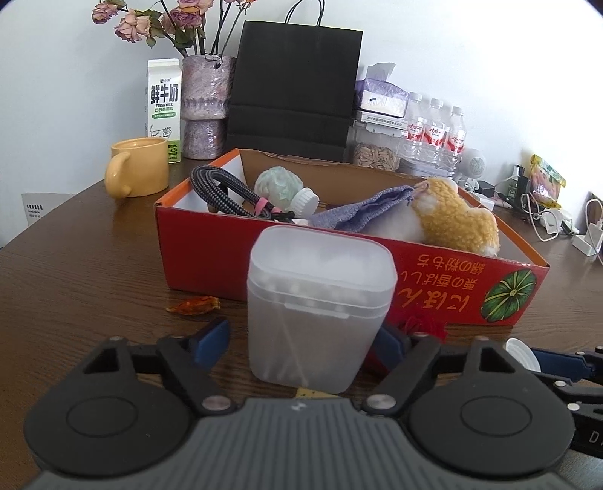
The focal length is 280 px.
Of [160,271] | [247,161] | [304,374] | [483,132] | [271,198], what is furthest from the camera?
[483,132]

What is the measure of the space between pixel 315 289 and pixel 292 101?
52.4cm

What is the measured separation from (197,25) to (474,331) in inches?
25.39

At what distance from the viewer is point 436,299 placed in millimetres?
195

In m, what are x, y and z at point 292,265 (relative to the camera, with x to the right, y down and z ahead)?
(-0.003, 0.005, 0.112)

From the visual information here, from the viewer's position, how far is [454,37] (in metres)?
0.489

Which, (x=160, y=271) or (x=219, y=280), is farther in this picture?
(x=160, y=271)

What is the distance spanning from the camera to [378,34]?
0.513 metres

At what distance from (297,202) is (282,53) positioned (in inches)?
15.05

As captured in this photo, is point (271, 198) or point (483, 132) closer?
point (271, 198)

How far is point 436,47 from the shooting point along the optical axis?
0.514 m

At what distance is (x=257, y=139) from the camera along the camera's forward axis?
56.1 cm

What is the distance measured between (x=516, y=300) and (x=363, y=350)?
0.593ft

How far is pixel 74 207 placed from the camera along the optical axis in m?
0.317

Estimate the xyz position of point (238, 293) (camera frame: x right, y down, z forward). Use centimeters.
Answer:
(-4.5, 3.1, 20.3)

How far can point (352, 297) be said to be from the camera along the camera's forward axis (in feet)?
0.350

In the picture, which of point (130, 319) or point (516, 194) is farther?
point (516, 194)

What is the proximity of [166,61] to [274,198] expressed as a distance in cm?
43.1

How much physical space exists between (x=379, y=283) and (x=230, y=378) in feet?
0.341

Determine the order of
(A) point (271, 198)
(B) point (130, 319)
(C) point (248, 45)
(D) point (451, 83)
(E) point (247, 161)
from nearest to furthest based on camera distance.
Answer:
(B) point (130, 319) < (A) point (271, 198) < (E) point (247, 161) < (C) point (248, 45) < (D) point (451, 83)

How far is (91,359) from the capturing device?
0.228 ft

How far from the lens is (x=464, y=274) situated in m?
0.182

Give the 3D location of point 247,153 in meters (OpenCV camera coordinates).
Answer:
(-0.071, -0.135, 0.367)
